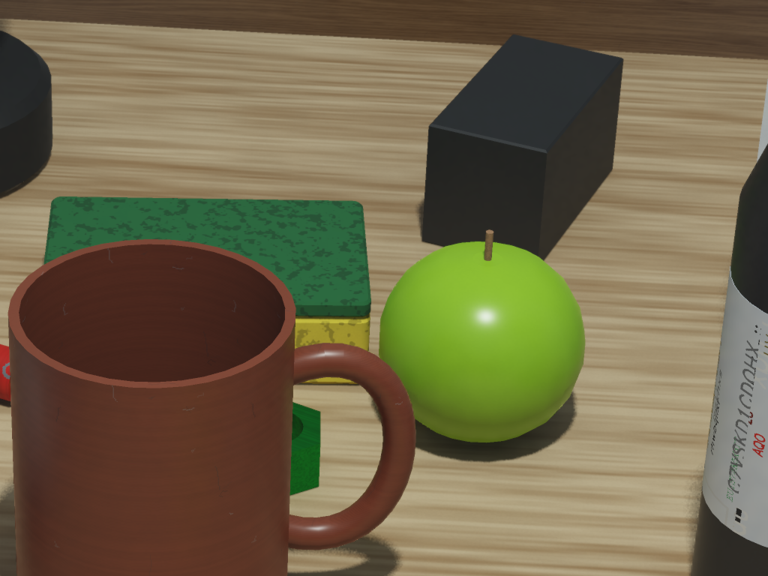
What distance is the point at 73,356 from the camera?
780 mm

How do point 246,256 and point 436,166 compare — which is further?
point 436,166

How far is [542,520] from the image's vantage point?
83.8 centimetres

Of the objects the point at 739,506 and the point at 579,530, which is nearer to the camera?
the point at 739,506

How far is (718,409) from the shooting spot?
2.505 feet

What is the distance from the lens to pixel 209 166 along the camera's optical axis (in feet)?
3.390

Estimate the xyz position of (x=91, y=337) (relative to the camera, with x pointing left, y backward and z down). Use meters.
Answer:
(0.087, -0.781, 0.015)

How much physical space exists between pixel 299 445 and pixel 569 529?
0.295ft

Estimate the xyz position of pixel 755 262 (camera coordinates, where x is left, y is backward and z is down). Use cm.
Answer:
(-10.3, -72.8, -0.7)

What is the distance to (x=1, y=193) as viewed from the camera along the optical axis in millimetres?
1002

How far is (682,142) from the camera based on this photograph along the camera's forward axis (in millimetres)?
1069

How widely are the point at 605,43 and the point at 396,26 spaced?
21.7 centimetres

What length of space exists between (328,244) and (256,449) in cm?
19.4

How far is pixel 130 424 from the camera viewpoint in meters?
0.712

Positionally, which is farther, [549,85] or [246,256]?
[549,85]

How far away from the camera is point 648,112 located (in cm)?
109.1

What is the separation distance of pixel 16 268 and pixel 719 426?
306mm
